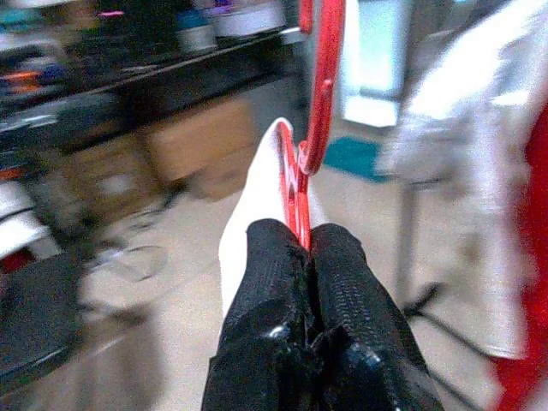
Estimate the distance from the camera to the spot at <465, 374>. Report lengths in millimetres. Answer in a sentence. From where the picture was taken, the spot at <465, 374> is about 850 mm away.
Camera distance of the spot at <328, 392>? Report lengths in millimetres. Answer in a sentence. The spot at <328, 392> appears at a camera distance of 61 mm.
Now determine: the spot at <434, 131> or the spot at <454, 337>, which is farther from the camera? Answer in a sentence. Checking the spot at <434, 131> against the spot at <454, 337>, the farther from the camera turns out to be the spot at <454, 337>.
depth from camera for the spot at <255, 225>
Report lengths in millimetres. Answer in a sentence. Looking through the camera, the spot at <255, 225> is about 90 mm away.
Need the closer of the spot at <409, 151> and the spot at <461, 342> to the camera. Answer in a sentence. Between the spot at <409, 151> and the spot at <461, 342>, the one more in the foreground is the spot at <409, 151>.
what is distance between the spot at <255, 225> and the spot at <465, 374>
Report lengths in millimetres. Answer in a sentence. The actual distance between the spot at <255, 225> and the spot at <465, 374> is close to 991 mm.
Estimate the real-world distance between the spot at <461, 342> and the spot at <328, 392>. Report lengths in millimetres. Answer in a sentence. The spot at <461, 342> and the spot at <328, 392> sit about 1032 mm from each other.
